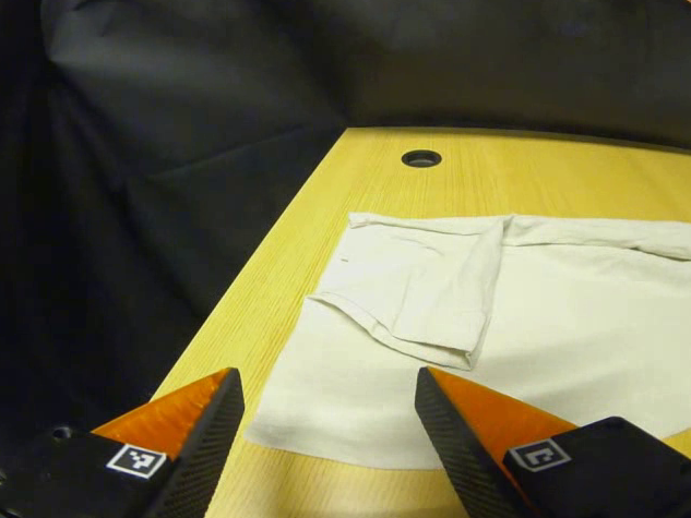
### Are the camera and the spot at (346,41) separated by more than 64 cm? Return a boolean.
False

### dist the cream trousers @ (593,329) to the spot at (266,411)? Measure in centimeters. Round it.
21 cm

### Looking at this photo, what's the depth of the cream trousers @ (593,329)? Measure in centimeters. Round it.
19 cm

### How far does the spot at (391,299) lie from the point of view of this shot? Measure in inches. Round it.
10 in

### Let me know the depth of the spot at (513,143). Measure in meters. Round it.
0.47 m

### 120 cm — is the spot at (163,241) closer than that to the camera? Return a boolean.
True

